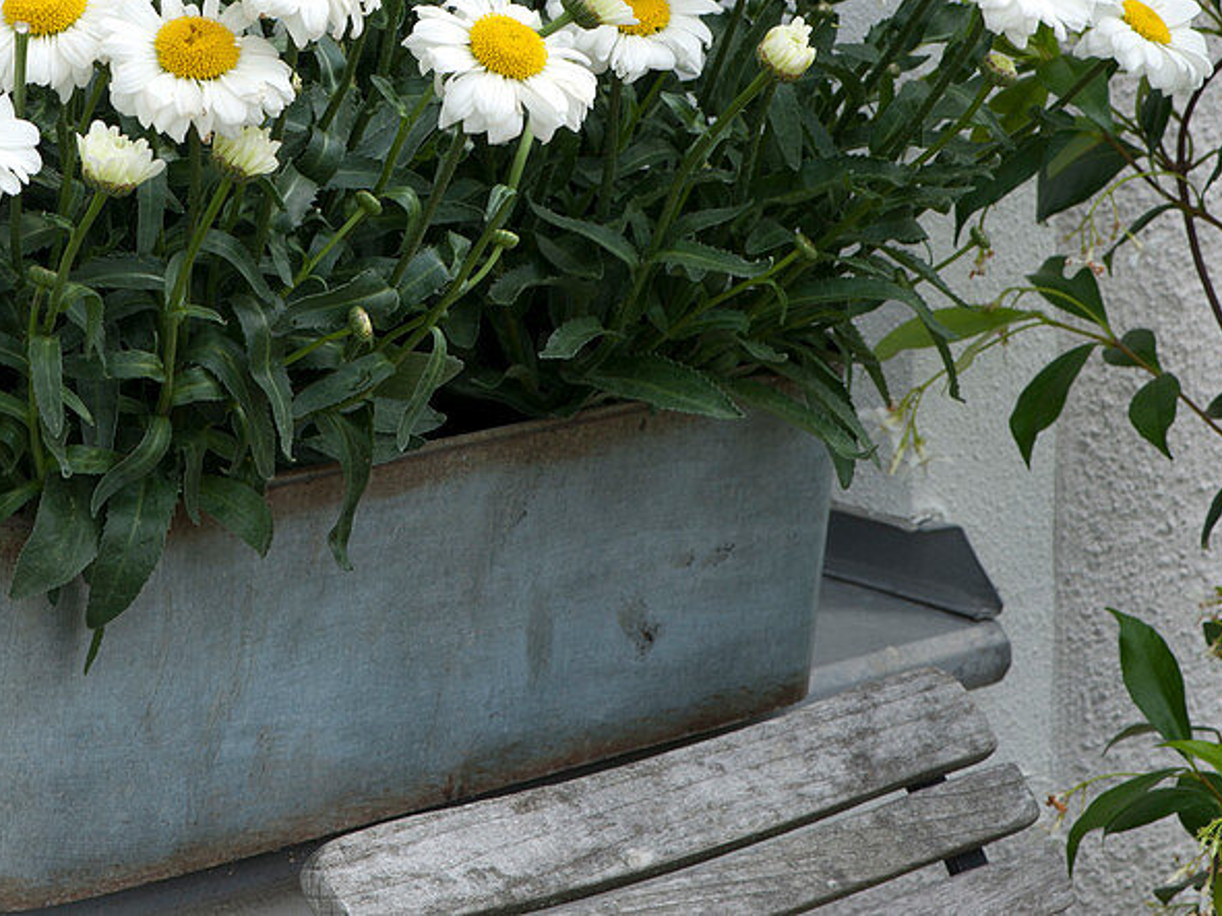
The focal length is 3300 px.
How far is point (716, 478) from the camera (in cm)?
128.8
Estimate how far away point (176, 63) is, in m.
1.03
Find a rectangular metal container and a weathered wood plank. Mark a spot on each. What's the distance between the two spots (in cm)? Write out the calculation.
Rectangular metal container: at (304, 664), depth ≈ 117.3 cm
Weathered wood plank: at (832, 855), depth ≈ 126.9 cm
Difference across the image ≈ 22.3 cm
Depth difference = 126.9 − 117.3 = 9.6 cm
Straight-line distance = √(difference across the image² + depth difference²) = √(22.3² + 9.6²) = 24.3 cm
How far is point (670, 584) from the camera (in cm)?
128.5
